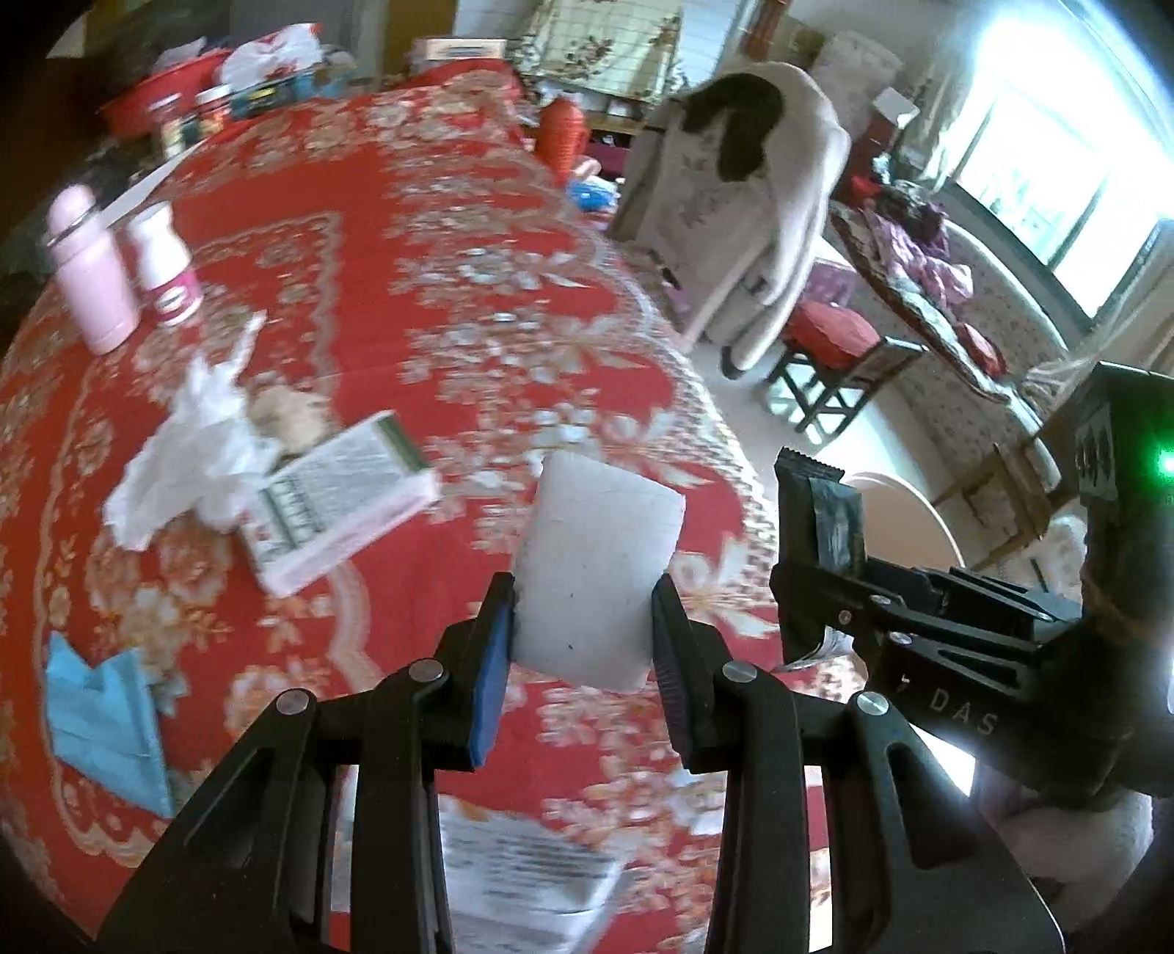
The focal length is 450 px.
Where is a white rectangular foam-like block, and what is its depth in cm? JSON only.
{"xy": [605, 528], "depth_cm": 11.1}
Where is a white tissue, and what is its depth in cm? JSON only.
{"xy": [205, 459], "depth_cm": 15.5}
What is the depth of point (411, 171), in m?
0.465
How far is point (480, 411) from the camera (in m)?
0.277
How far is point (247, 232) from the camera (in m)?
0.343
